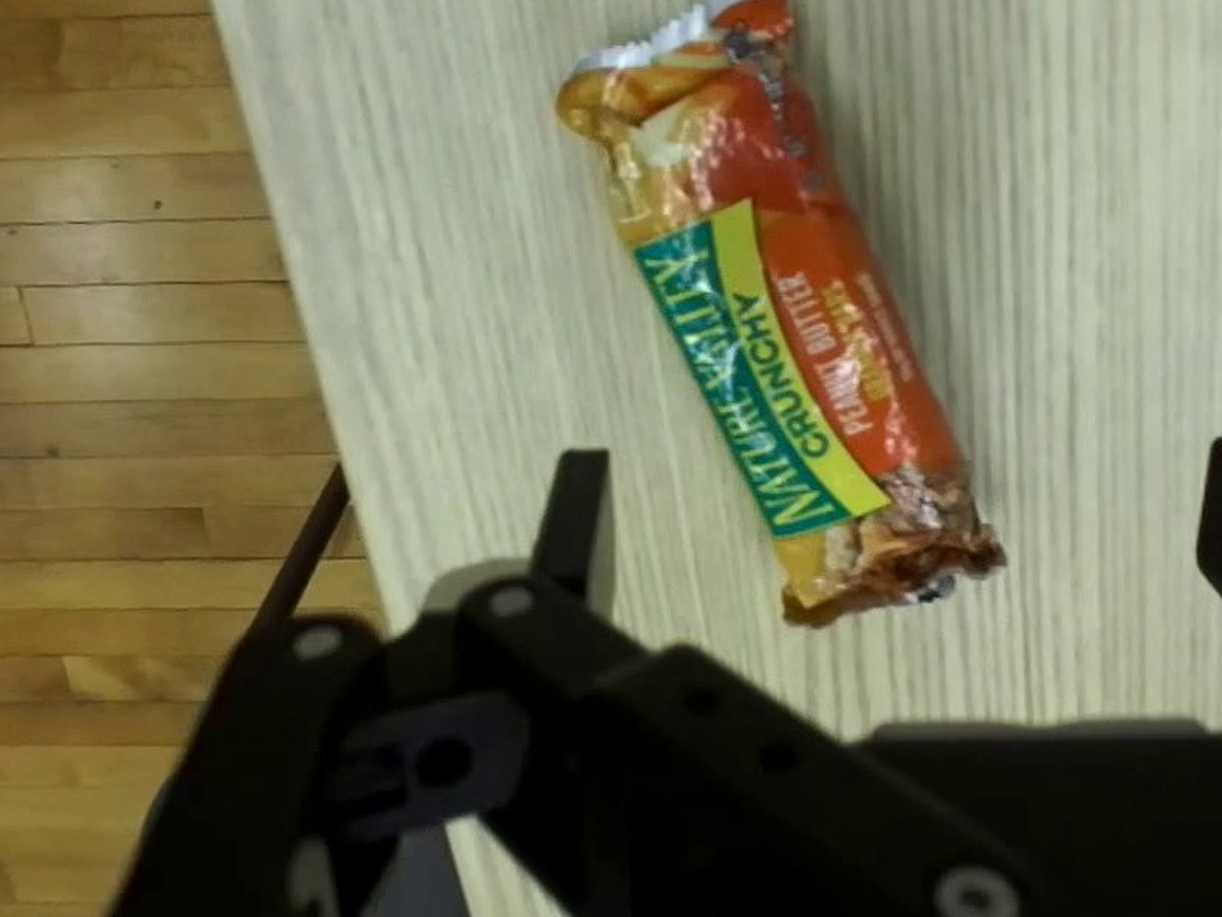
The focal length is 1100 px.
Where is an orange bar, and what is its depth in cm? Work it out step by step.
Pixel: (792, 346)
Edge pixels: (661, 27), (884, 606)
Apparent span = √((884 − 661)² + (606 − 27)²) = 620 px
Physical span ≈ 12.2 cm
Depth = focal length × physical span ÷ apparent span = 1100 × 12.2 ÷ 620 = 21.6 cm
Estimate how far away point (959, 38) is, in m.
0.21
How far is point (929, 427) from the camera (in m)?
0.21
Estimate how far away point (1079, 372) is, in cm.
23.0
